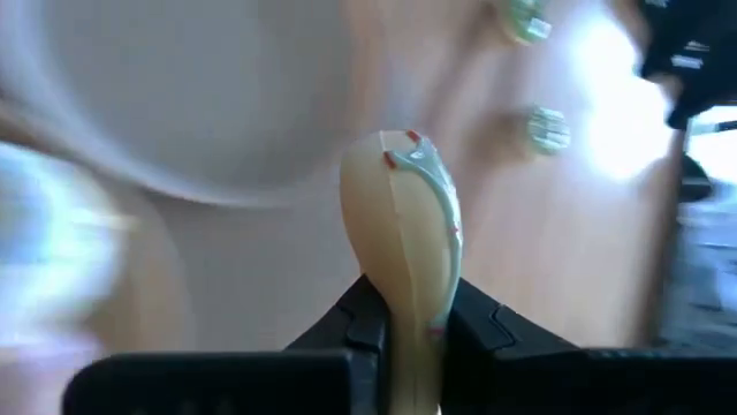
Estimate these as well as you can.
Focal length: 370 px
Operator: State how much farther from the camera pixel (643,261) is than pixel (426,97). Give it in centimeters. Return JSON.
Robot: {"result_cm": 17.6}
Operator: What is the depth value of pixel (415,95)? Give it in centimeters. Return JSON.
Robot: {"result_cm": 27.7}
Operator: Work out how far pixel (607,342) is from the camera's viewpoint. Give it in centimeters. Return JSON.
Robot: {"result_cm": 40.6}
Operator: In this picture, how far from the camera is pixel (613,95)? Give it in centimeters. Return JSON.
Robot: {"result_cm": 44.8}
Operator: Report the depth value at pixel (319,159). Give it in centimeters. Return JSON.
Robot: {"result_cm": 22.5}
